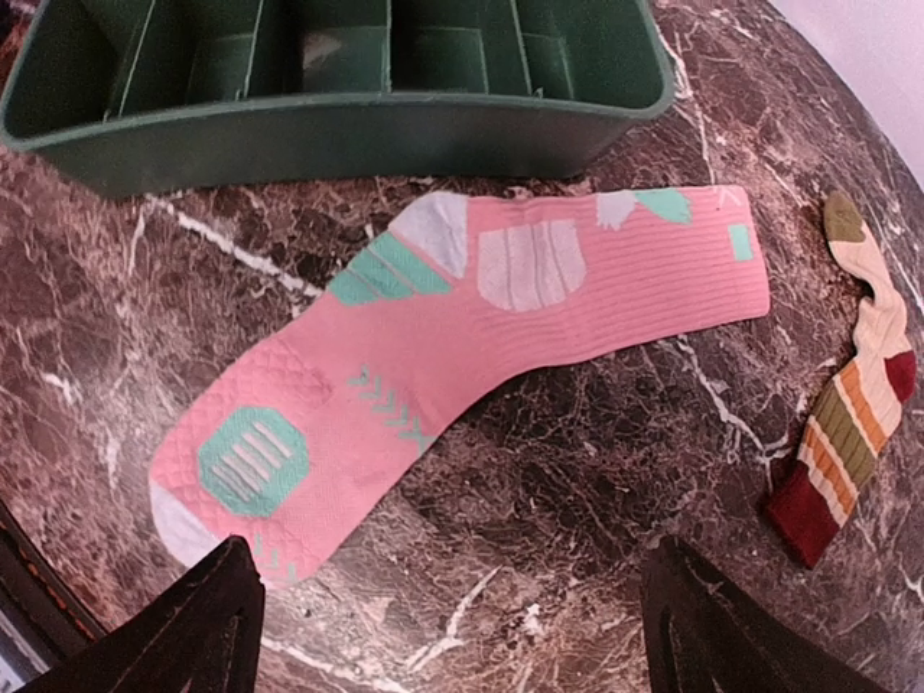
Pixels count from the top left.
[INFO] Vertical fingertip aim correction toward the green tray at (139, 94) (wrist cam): up
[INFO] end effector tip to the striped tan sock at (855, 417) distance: 33.4 centimeters
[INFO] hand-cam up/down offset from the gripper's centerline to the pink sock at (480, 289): up 1.2 centimeters
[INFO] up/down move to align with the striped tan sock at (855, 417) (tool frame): down 7.3 centimeters
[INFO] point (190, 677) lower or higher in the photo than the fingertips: lower
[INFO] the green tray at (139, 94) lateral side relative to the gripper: left
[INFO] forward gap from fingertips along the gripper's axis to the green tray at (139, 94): 14.6 centimeters
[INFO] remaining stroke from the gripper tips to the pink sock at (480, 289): 15.7 centimeters
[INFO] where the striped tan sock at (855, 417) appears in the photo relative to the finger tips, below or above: above
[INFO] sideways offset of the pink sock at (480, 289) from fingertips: right 1.3 centimeters
